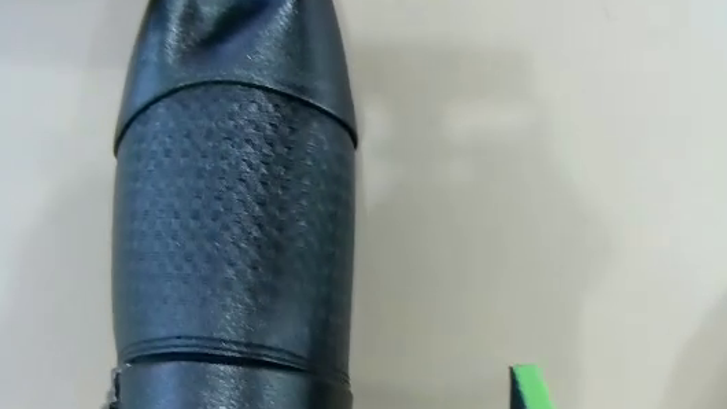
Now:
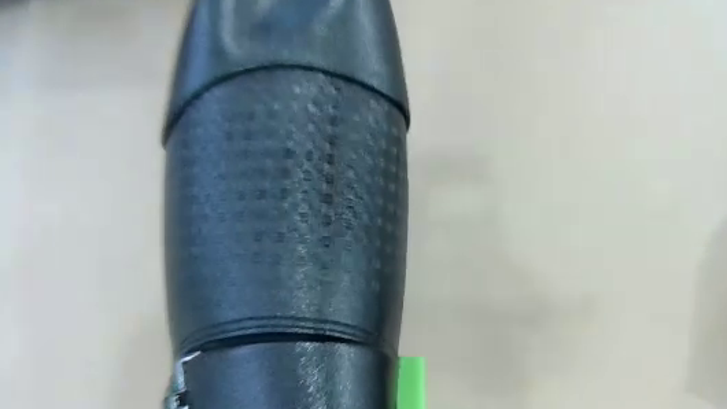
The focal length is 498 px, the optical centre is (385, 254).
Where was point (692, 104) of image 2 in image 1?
[722, 117]
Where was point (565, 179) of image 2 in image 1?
[499, 216]
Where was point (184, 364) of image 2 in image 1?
on the gripper
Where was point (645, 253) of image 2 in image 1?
[608, 330]
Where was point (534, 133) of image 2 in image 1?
[456, 140]
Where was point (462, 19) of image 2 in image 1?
out of view
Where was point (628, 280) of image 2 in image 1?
[576, 365]
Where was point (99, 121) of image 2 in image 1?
out of view
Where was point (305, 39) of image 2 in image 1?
moved
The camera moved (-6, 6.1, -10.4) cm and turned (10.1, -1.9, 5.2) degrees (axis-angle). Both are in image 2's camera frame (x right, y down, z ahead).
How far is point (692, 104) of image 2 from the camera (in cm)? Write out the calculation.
In image 1: (722, 117)
Lens distortion: too large to triangulate
Depth by eye ≈ 28.8 cm
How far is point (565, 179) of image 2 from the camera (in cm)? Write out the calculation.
In image 1: (499, 216)
Lens distortion: too large to triangulate
Depth by eye ≈ 29.2 cm
